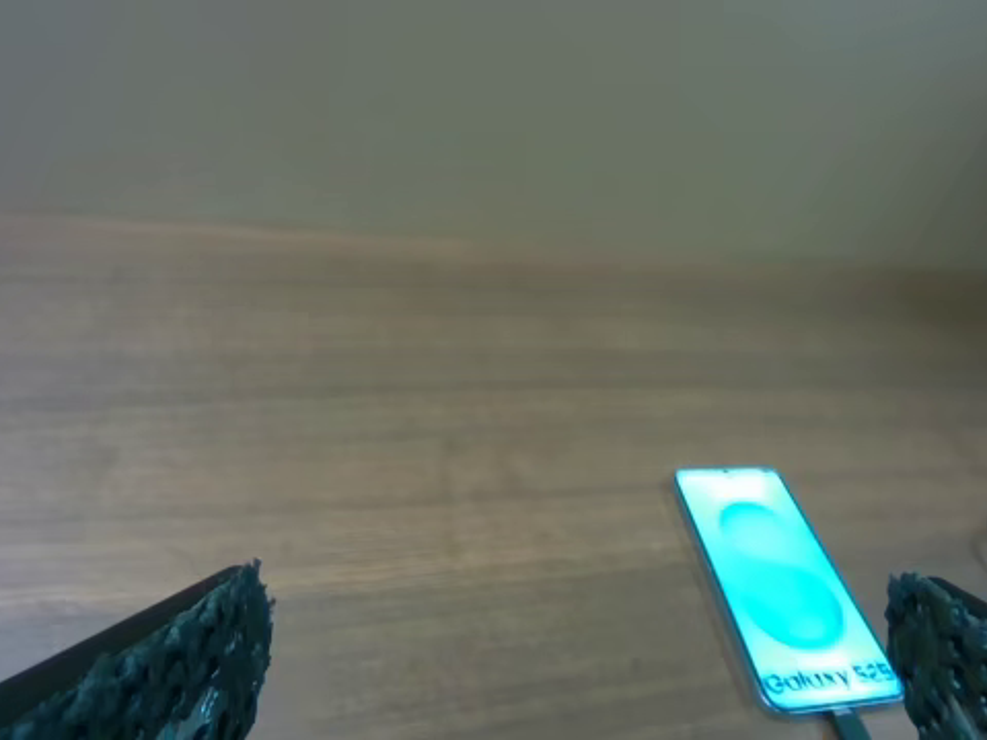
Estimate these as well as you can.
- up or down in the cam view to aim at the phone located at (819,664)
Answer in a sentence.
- To point right at the phone, the image-frame shift for the gripper is down.
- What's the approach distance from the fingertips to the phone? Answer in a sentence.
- Looking down the gripper's axis, the fingertips are behind the phone by 0.141 meters.
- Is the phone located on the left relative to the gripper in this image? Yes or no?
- no
